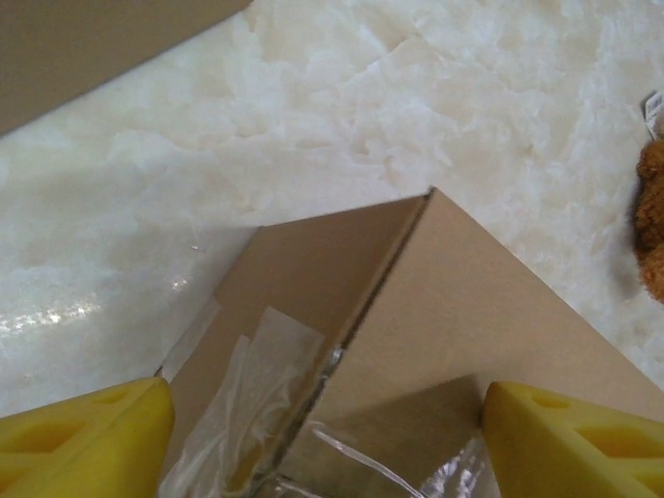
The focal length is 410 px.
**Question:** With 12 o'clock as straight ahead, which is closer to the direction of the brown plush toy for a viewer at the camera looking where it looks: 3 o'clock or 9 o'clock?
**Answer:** 3 o'clock

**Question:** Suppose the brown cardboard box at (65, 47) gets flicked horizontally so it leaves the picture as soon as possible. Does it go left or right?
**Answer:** left

